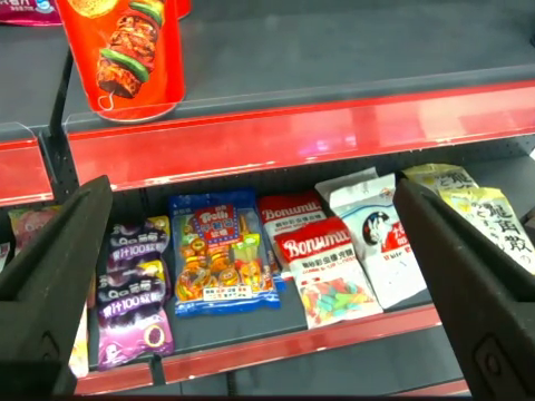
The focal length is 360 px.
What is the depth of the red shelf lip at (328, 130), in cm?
24.6
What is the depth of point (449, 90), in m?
0.244
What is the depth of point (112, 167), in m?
0.229
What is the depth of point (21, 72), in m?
0.275
